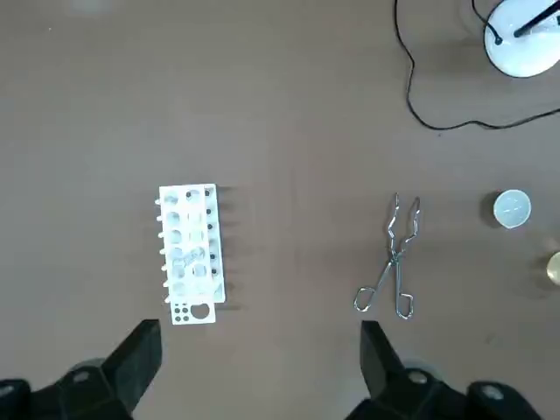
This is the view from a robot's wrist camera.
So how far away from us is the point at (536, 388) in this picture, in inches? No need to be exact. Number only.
26
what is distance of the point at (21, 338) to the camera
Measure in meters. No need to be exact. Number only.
0.65
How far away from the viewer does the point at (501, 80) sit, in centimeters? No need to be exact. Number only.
59
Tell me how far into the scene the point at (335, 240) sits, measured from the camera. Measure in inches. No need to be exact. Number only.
25
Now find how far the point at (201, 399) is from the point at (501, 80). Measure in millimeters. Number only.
808
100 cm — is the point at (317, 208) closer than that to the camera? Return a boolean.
True
